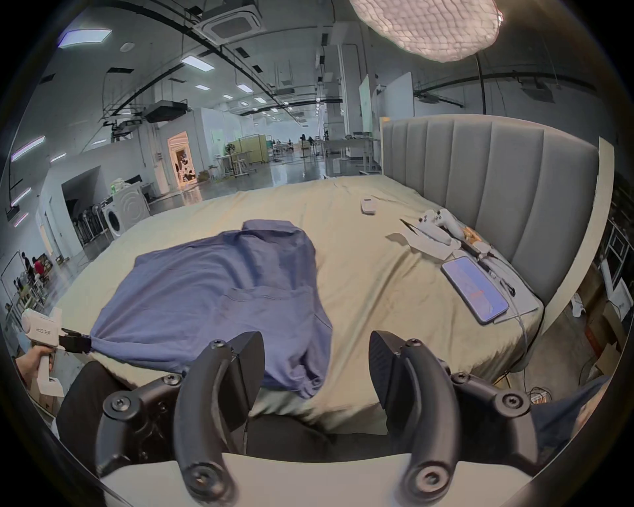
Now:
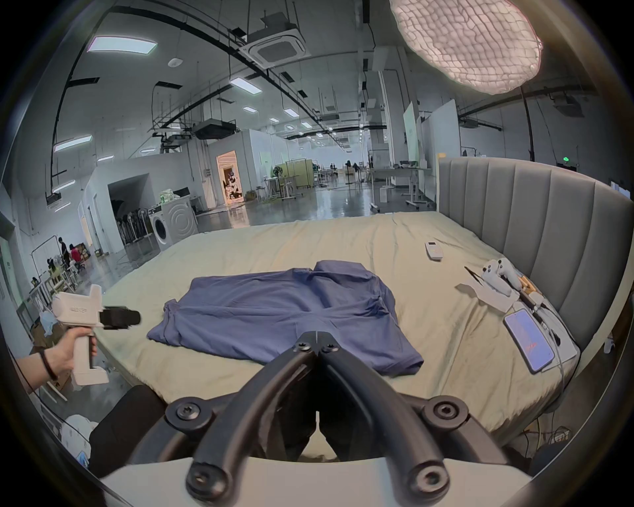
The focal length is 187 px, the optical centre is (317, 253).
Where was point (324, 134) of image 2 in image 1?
[279, 109]
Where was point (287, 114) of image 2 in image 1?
[240, 90]
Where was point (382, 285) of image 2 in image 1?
[306, 237]
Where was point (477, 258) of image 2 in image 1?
[415, 211]
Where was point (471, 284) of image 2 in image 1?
[404, 233]
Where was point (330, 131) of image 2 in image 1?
[285, 105]
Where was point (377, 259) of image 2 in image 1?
[307, 216]
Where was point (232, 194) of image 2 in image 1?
[185, 177]
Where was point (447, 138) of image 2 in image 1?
[400, 109]
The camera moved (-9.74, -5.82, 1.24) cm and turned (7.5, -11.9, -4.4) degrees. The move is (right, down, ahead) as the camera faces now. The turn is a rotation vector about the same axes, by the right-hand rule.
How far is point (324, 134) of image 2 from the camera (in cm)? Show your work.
In image 1: (279, 109)
Lens distortion: too large to triangulate
Depth by eye ≈ 649.0 cm
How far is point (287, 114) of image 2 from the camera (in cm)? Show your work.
In image 1: (240, 90)
Lens distortion: too large to triangulate
Depth by eye ≈ 626.8 cm
